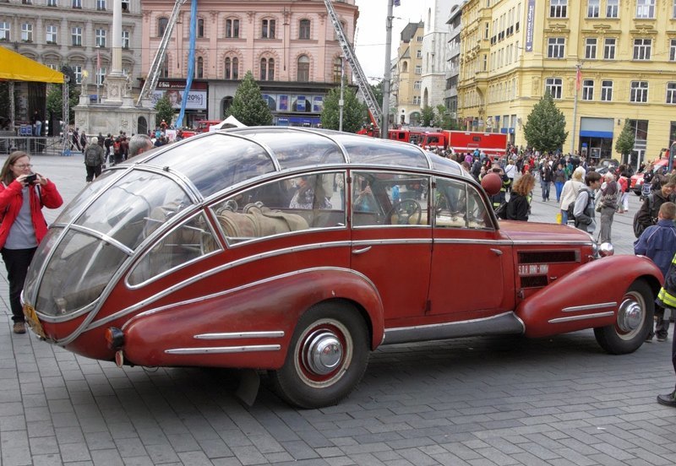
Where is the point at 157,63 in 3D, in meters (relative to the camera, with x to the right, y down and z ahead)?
(-16.24, -15.25, 69.31)

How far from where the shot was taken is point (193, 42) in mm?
71000

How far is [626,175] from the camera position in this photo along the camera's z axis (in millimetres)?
34688

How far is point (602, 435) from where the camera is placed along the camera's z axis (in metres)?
5.53

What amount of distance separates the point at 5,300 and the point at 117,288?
4588mm

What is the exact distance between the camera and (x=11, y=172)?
7.65 metres

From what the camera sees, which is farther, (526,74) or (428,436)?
(526,74)

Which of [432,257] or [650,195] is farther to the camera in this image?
[650,195]

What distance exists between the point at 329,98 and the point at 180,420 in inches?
2514

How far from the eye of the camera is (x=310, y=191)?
237 inches

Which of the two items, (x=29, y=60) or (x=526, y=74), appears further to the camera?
(x=526, y=74)

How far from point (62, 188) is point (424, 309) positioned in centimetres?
1788

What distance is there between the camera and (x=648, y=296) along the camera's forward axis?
26.1 ft

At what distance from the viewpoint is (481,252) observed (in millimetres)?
6930

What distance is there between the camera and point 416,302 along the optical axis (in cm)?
649

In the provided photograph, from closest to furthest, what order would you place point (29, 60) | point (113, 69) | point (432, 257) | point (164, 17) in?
point (432, 257)
point (29, 60)
point (113, 69)
point (164, 17)

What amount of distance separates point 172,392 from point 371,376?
5.75ft

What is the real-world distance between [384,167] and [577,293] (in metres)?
2.41

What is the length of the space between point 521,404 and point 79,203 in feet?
12.5

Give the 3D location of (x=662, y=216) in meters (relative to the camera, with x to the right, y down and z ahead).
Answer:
(3.78, -0.19, 8.99)

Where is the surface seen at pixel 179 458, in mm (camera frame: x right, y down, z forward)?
(-983, 1402, 4777)

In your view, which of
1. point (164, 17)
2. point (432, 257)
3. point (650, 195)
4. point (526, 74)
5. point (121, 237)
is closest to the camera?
point (121, 237)

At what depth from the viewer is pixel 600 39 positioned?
6206 centimetres
